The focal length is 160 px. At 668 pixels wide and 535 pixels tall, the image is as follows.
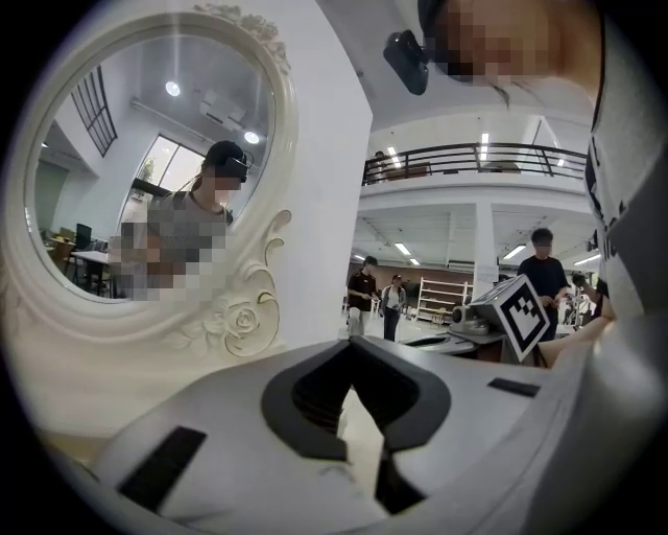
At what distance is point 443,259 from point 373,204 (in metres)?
2.667

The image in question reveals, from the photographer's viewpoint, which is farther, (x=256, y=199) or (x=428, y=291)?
(x=428, y=291)

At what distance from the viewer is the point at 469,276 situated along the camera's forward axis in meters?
3.506

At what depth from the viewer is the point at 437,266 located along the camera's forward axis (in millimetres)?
3883

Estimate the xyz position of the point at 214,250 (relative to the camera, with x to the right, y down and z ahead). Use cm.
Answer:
(-19.5, -2.3, 20.5)

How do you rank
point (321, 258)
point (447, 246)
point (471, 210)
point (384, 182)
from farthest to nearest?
point (447, 246), point (384, 182), point (471, 210), point (321, 258)

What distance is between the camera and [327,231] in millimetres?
482

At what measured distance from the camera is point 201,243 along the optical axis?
19.6 cm

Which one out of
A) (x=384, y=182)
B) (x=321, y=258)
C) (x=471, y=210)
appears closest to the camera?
(x=321, y=258)

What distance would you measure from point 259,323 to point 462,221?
3125 millimetres

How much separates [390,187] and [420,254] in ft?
7.242

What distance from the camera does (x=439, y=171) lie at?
6.750 ft

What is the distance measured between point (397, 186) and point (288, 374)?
2536mm

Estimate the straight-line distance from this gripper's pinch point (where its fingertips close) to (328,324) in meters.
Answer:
0.444

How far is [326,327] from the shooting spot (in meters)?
0.516

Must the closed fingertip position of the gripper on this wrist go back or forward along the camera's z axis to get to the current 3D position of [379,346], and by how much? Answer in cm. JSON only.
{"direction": "back", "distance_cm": 1.9}

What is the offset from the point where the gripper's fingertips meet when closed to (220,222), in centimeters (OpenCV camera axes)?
(-20.6, -12.5, 10.9)

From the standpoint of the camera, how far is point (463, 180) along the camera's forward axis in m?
1.655

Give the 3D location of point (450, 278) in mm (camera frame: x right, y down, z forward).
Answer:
(2947, 360, 3729)

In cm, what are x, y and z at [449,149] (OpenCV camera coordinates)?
(191.4, -203.3, 207.3)

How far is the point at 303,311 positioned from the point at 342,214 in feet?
1.152

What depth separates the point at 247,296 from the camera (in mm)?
261

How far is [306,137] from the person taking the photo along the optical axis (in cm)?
36.2

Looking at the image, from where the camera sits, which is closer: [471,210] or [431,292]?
[471,210]

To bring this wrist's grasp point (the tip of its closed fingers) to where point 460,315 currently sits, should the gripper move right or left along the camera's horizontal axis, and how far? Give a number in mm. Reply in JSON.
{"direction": "right", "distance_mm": 138}

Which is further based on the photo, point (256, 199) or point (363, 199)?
point (363, 199)

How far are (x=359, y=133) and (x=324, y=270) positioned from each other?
0.638m
